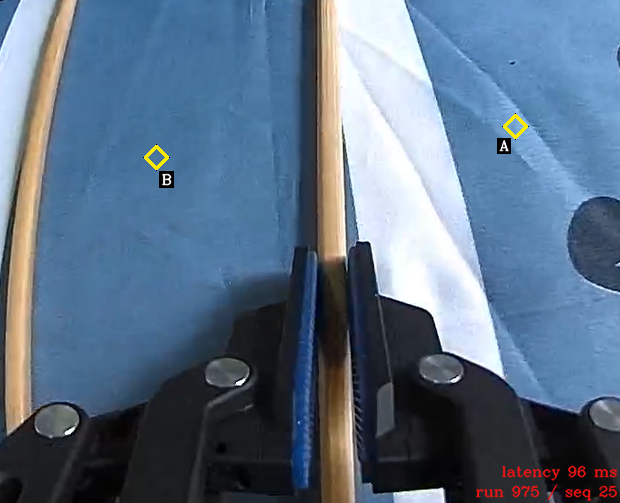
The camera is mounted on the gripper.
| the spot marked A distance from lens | 14.6 cm |
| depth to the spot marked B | 15.6 cm |
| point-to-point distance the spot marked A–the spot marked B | 10.4 cm |
